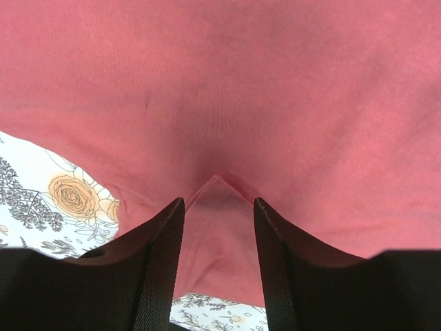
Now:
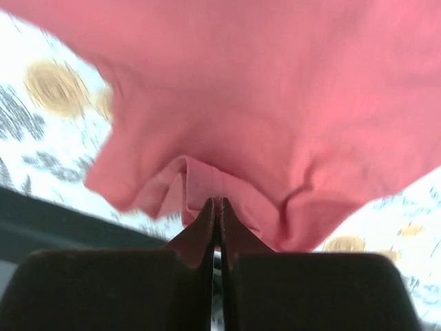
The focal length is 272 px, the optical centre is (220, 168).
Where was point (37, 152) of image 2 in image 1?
[55, 241]
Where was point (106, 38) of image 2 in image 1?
[118, 166]
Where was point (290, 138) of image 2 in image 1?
hidden
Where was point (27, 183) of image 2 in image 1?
hidden
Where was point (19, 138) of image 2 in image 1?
[42, 229]
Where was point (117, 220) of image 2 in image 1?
hidden
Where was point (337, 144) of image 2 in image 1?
hidden
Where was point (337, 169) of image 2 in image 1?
hidden
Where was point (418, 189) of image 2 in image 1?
hidden
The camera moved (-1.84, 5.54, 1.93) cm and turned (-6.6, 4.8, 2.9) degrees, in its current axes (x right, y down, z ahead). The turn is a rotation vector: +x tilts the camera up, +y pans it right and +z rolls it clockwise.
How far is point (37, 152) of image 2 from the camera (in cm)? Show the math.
In image 1: (55, 241)
Lens distortion: small
With the camera's turn undone = (55, 241) rotated by (6.6, -4.8, -2.9) degrees = (30, 220)
Shift in y = 220 − 152 = 68 px
Pixels from centre = 220 − 168 = 52 px
Depth = (focal length × move down − pixels from centre × move ahead) ÷ shift = (272 × 5.54 − 52 × 1.93) ÷ 68 = (1506.88 − 100.36) ÷ 68 = 1406.52 ÷ 68 = 20.7 cm
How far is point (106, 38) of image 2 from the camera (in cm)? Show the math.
In image 1: (118, 166)
Lens distortion: small
With the camera's turn undone = (118, 166) rotated by (6.6, -4.8, -2.9) degrees = (90, 140)
Shift in y = 140 − 38 = 102 px
Pixels from centre = 140 − 168 = -28 px
Depth = (focal length × move down − pixels from centre × move ahead) ÷ shift = (272 × 5.54 − (-28) × 1.93) ÷ 102 = (1506.88 − (-54.04)) ÷ 102 = 1560.92 ÷ 102 = 15.3 cm
